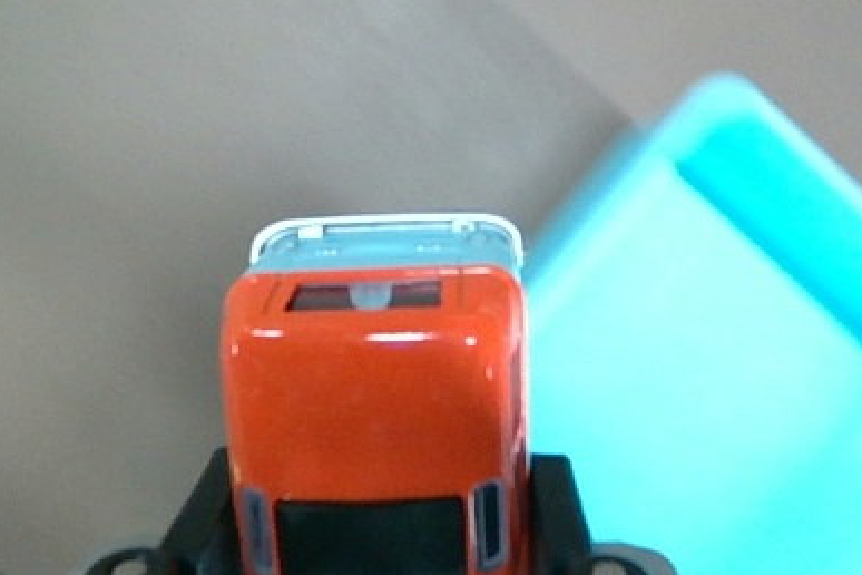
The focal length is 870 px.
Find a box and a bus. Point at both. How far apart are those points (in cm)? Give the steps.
Box: pixel (807, 411), depth ≈ 38.3 cm
Bus: pixel (379, 397), depth ≈ 12.5 cm
Gap across the image ≈ 18.2 cm
Depth gap = 38.3 − 12.5 = 25.8 cm
Total distance = √(gap across the image² + depth gap²) = √(18.2² + 25.8²) = 31.6 cm
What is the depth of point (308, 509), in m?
0.126
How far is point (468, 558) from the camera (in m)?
0.129
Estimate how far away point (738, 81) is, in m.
0.379
